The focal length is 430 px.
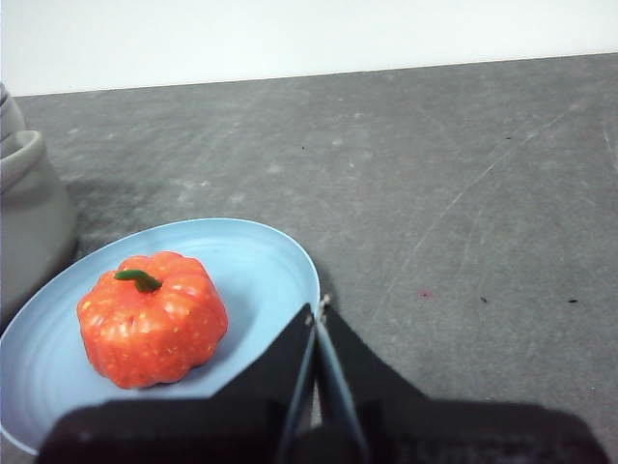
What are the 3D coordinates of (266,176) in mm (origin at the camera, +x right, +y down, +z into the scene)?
(-53, -57, 459)

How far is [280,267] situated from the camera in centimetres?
32.1

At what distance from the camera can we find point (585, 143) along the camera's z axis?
432 millimetres

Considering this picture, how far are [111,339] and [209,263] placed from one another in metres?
0.123

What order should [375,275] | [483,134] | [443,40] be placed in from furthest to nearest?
[443,40], [483,134], [375,275]

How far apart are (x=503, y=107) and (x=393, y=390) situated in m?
0.524

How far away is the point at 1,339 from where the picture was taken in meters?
0.267

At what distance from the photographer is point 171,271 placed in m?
0.252

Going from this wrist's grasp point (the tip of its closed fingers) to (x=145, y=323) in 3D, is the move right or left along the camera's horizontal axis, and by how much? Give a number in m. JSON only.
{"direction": "left", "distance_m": 0.089}

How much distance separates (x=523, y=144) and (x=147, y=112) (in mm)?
535

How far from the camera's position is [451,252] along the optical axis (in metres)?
0.324

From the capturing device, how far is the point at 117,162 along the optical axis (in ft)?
1.739

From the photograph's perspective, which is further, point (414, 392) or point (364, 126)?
point (364, 126)

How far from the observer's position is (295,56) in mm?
731

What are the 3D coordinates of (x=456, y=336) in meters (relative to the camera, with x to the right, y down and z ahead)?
(0.084, 0.064, 0.262)

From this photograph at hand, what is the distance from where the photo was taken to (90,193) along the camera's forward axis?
472 millimetres

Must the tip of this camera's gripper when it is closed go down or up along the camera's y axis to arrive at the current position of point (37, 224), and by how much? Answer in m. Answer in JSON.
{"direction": "up", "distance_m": 0.030}

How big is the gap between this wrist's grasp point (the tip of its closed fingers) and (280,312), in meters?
0.161

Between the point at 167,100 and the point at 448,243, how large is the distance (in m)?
0.565

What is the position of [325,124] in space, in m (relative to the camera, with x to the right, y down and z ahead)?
(0.012, -0.136, 0.555)

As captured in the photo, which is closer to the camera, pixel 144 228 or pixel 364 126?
pixel 144 228

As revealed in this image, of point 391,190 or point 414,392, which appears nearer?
point 414,392

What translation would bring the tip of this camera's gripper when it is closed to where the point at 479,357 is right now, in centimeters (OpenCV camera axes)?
(9.3, 4.6, 11.5)

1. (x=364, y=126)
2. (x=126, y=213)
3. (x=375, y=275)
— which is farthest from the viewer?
(x=364, y=126)

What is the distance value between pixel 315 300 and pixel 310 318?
6.07 inches

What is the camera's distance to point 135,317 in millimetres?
229

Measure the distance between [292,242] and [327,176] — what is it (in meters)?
0.143
